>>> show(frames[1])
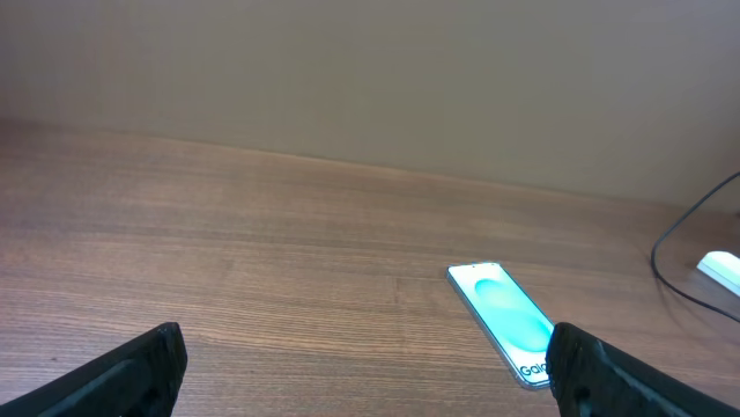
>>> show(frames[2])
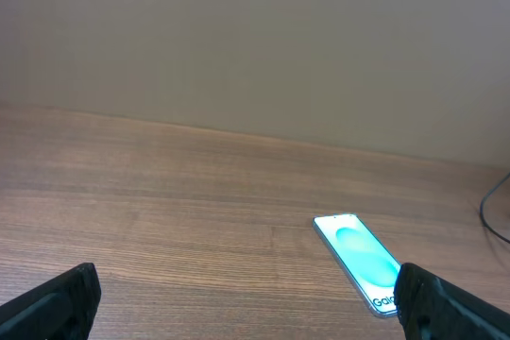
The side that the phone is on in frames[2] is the right.
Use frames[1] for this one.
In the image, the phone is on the right.
